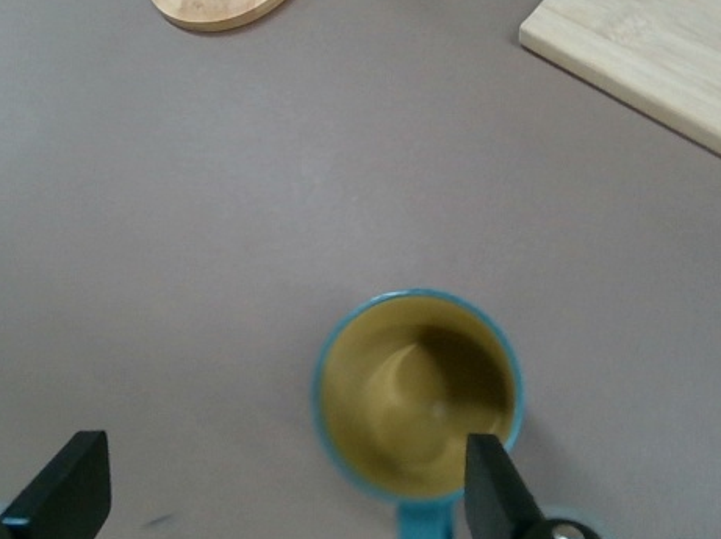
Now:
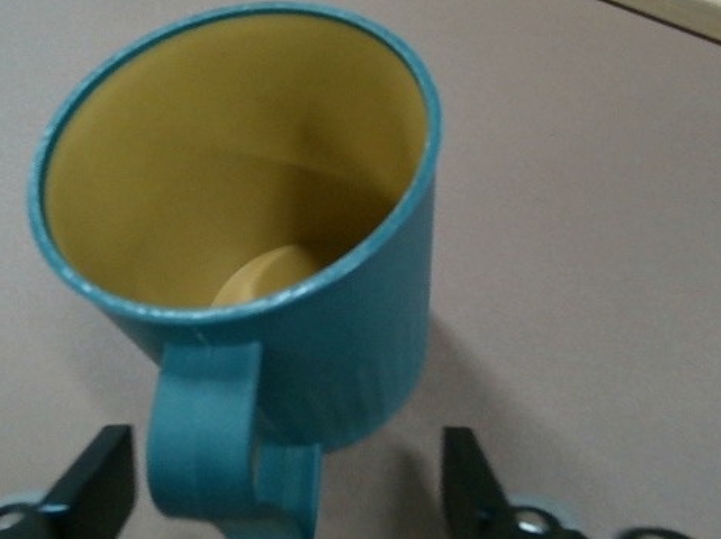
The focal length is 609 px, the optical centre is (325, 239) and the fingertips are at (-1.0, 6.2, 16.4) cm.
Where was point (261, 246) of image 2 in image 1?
[398, 347]
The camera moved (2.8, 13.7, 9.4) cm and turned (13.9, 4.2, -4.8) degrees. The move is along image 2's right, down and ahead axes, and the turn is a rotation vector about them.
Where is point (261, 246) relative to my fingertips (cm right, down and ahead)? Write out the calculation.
Same point in image 1: (398, 347)
Lens distortion: small
Without the rotation = (398, 347) rotated by (-13.9, -4.2, 4.8) degrees = (340, 513)
Disparity in y = 513 - 246 = 267 px
Pixels from centre = 513 - 239 = 274 px
Depth = (focal length * move down - pixels from centre * move ahead) / disparity = (609 * 13.7 - 274 * 9.4) / 267 = (8343.3 - 2575.6) / 267 = 5767.7 / 267 = 21.6 cm
Right of the camera = (x - centre x) * depth / focal length = (261 - 325) * 21.6 / 609 = -2.3 cm
Down from the camera = (y - centre y) * depth / focal length = (246 - 239) * 21.6 / 609 = 0.2 cm
From the fingertips = (right, down, depth) - fingertips = (-2.3, 0.2, 21.6) - (-1.0, 6.2, 16.4) = (-1.3, -6.0, 5.2) cm
Would closing now pinch that exact spot? no
